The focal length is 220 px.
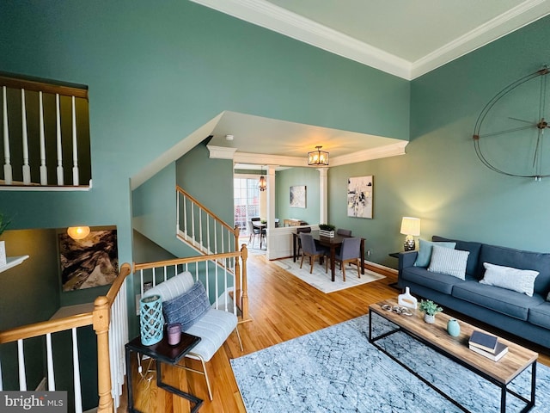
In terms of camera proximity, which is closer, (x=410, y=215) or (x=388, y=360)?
(x=388, y=360)

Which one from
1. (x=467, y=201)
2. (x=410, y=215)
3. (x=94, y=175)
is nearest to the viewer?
(x=94, y=175)

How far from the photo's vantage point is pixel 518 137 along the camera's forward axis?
2.91m

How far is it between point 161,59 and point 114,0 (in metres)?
0.58

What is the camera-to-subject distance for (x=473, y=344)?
170 centimetres

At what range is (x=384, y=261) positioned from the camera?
15.7ft

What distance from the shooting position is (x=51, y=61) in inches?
72.0

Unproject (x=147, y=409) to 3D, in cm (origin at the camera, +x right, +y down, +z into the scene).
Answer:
(-100, 159, 170)

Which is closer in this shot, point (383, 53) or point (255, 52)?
point (255, 52)

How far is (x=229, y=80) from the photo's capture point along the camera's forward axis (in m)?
2.51

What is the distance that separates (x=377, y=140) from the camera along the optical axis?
414cm

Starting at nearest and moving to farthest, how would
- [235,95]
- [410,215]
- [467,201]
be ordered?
1. [235,95]
2. [467,201]
3. [410,215]

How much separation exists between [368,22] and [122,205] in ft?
12.2

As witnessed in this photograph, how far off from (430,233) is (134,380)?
4.69 meters

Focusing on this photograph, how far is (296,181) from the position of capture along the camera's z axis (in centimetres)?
791

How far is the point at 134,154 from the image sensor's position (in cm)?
212

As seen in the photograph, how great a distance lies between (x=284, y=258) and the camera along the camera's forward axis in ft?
19.7

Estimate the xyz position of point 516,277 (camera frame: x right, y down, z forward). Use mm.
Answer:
(2829, 832, 2555)

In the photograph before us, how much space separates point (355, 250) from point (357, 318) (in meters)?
1.66

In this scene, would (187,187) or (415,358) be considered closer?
(415,358)

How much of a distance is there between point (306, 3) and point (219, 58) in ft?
4.17

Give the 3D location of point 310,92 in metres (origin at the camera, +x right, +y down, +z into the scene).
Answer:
(0.50, -1.58, 3.03)

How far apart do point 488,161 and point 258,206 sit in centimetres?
740
